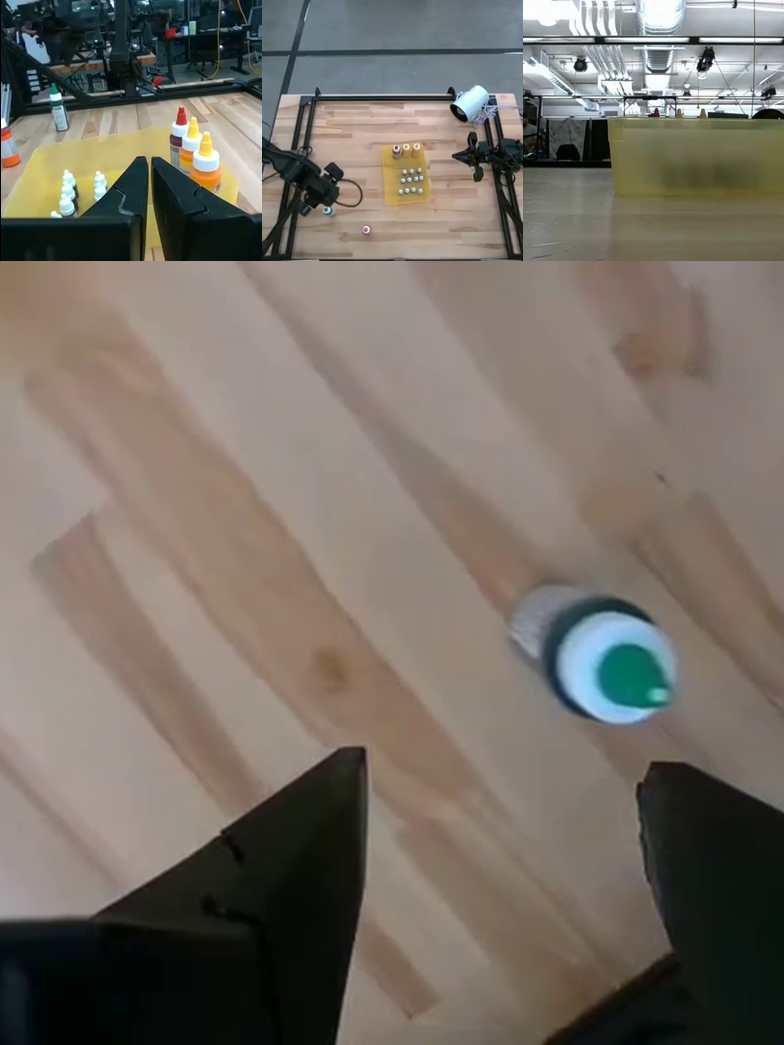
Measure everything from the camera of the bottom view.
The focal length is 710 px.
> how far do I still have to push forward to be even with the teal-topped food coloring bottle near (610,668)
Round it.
3 in from the fingertips.
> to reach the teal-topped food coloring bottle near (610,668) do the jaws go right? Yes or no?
Yes.
